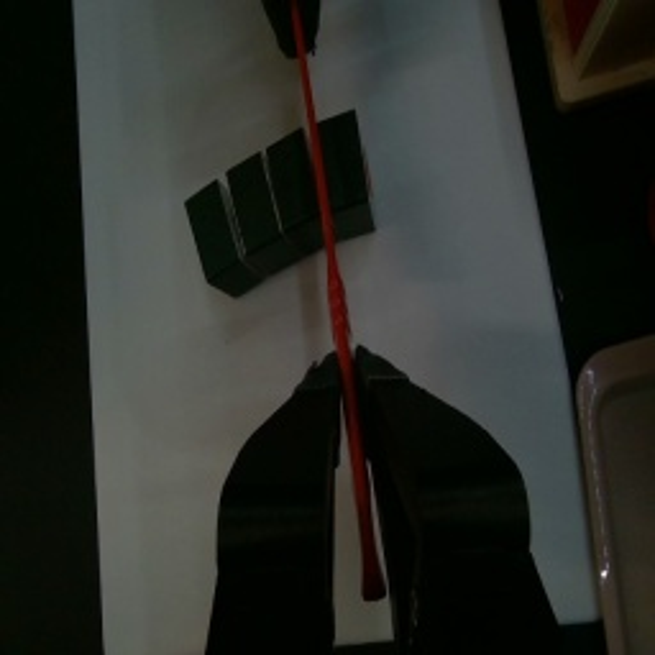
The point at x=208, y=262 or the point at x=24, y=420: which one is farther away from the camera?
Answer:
The point at x=24, y=420
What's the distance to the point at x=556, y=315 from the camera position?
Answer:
7.8 inches
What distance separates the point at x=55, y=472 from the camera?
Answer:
9.8 inches
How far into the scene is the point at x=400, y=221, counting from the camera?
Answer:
8.6 inches
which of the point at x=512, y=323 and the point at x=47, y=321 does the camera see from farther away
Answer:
The point at x=47, y=321
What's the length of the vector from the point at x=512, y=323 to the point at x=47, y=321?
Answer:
11.2 inches
